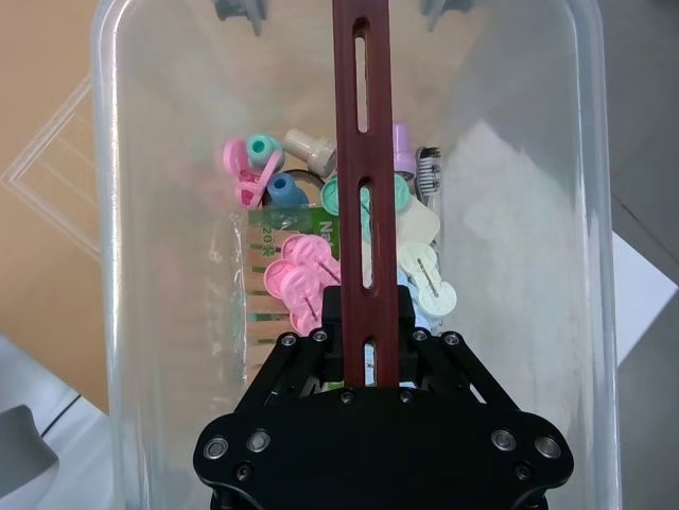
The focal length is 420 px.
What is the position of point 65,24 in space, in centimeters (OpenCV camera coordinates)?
(-31.1, -26.3, 47.1)

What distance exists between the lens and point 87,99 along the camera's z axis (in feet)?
1.55

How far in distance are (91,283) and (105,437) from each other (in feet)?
1.05

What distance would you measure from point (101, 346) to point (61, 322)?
5.3 cm

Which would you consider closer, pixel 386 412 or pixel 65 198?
pixel 386 412

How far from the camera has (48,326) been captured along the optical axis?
1.546 ft

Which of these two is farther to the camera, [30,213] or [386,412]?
[30,213]

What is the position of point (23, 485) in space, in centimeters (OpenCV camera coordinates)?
(-33.0, 24.1, 43.5)

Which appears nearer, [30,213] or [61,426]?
[30,213]

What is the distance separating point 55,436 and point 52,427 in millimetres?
14

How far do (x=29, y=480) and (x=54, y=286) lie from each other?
20.7 centimetres

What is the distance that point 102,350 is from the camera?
47.7 centimetres

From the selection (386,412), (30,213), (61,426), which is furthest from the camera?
(61,426)

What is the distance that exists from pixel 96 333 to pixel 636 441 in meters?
0.68

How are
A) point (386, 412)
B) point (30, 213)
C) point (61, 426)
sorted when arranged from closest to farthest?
point (386, 412) → point (30, 213) → point (61, 426)

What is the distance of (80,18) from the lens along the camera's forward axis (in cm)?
47.2

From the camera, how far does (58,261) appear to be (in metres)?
0.47

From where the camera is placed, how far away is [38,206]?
468mm

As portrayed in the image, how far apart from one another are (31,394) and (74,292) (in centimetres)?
23.9

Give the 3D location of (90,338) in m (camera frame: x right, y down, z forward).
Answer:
(-0.284, 0.095, 0.475)

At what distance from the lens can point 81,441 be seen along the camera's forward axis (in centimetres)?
61.3

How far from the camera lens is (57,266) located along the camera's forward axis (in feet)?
1.54

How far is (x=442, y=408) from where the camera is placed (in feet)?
0.39
